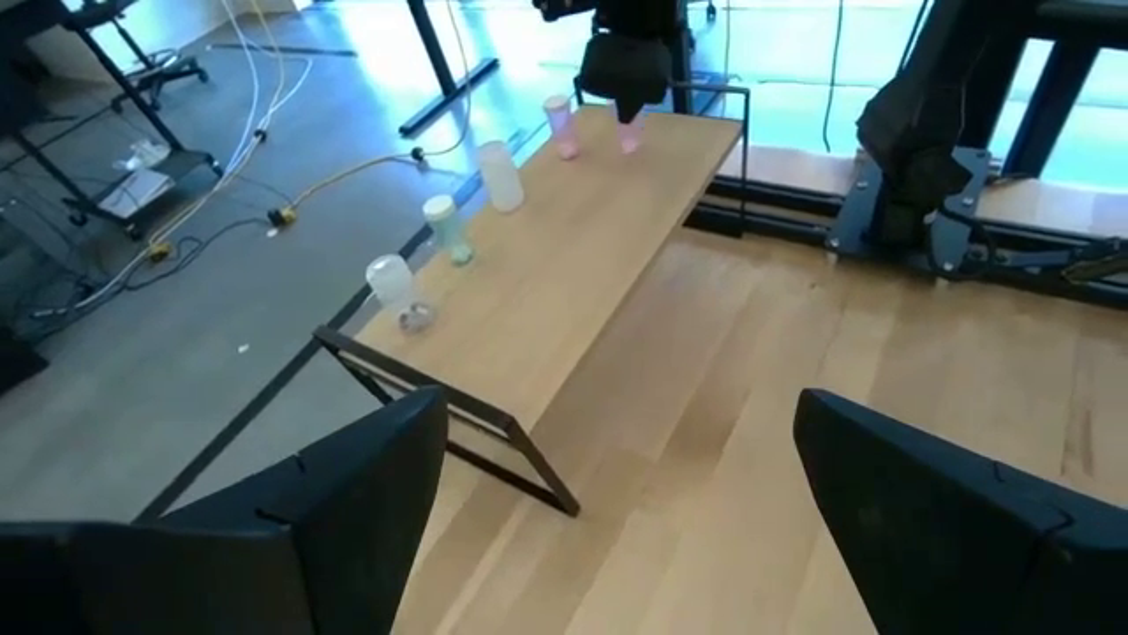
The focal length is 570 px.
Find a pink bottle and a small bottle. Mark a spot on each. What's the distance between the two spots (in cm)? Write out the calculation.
Pink bottle: pixel (557, 104), depth ~ 57.4 cm
Small bottle: pixel (441, 210), depth ~ 47.8 cm
Offset across the image ~ 15.8 cm
Depth offset = 57.4 - 47.8 = 9.6 cm
Total distance = sqrt(offset across the image**2 + depth offset**2) = sqrt(15.8**2 + 9.6**2) = 18.5 cm
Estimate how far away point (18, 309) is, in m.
2.350
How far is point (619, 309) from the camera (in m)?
0.448
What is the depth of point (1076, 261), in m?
0.506
